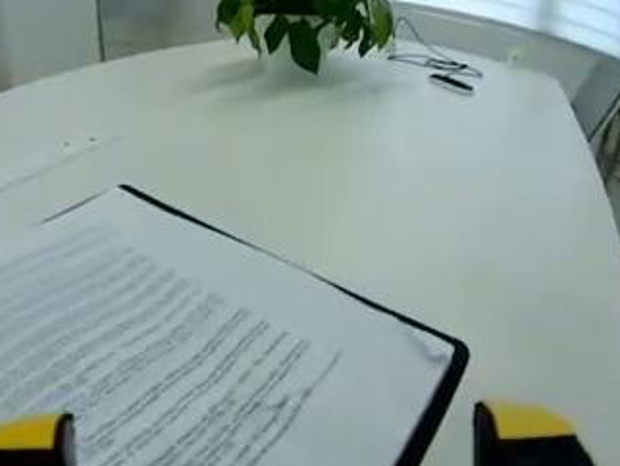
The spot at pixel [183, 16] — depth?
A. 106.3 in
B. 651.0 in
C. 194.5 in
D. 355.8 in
A
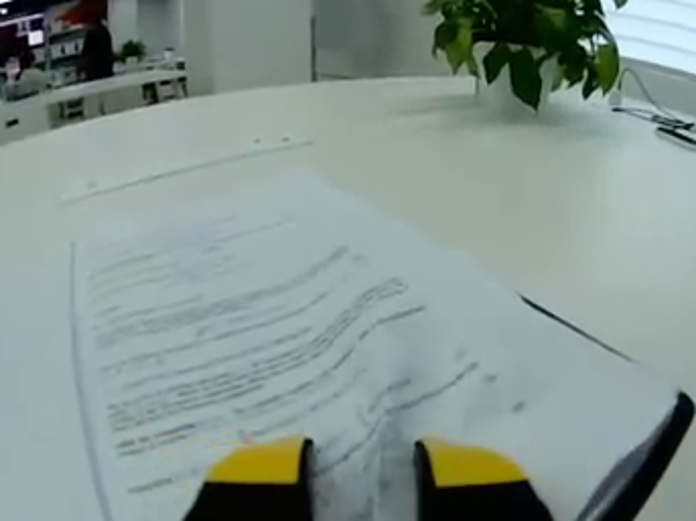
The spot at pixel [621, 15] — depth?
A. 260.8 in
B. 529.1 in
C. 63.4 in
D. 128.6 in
C
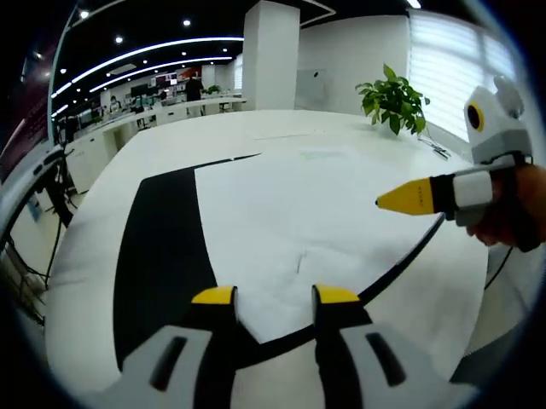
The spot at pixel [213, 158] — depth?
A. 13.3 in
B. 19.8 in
A
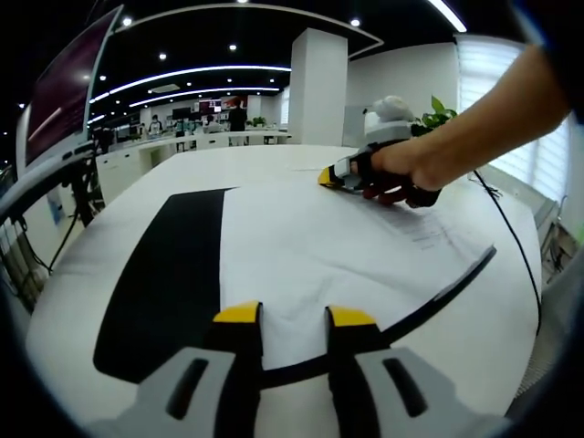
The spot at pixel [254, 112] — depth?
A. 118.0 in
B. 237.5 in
B
